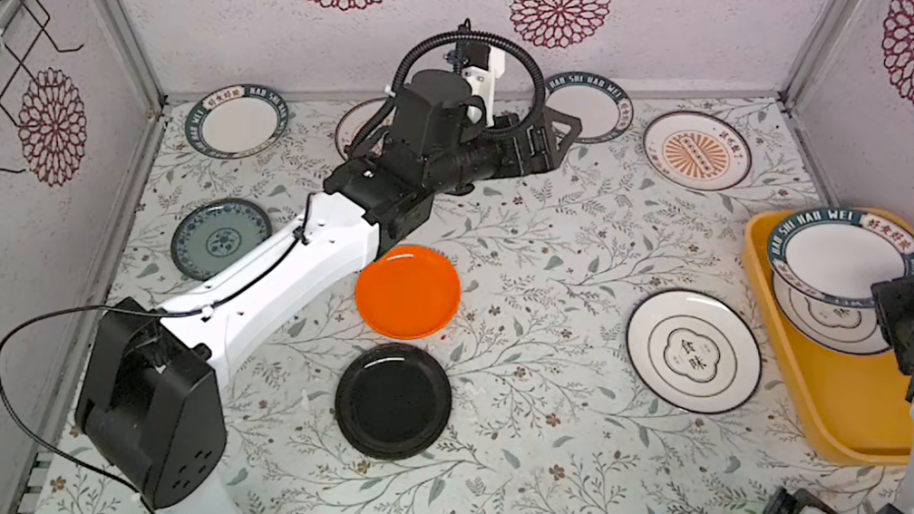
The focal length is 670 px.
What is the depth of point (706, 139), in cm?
118.4
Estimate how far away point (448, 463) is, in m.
0.837
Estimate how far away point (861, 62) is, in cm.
110.0
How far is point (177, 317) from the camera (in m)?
0.467
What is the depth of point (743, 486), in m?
0.821
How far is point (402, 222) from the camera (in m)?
0.590
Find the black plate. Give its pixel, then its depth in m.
(393, 401), 0.876 m
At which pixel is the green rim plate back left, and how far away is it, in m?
(227, 122), 1.206 m
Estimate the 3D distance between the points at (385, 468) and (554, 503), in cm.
20.8
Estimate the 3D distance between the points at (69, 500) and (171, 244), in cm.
35.6
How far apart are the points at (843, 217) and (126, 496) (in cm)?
98.7
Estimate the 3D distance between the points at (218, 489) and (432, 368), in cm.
35.7
